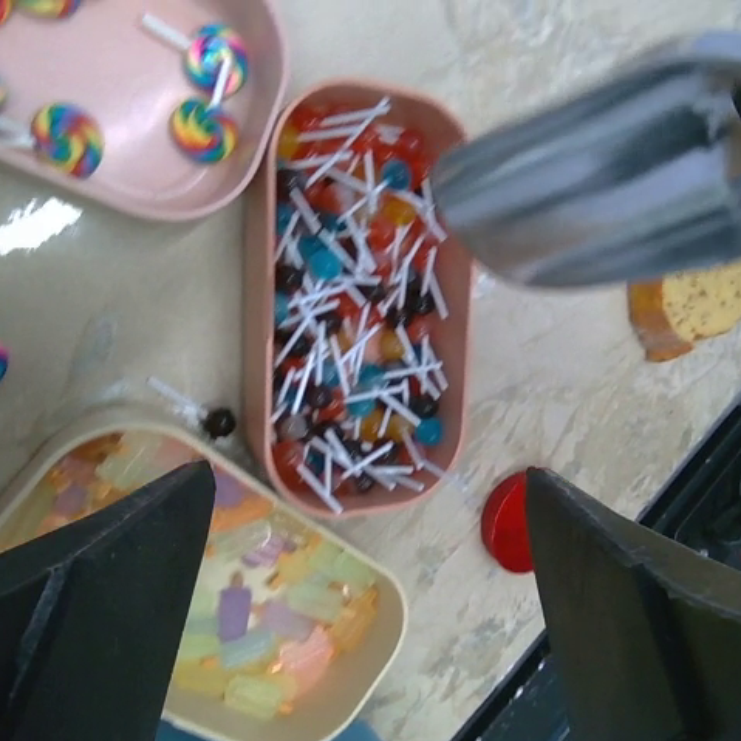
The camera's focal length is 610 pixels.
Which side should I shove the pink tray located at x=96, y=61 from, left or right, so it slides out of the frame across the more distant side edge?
left
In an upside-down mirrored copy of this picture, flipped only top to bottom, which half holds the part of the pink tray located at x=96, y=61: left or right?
left
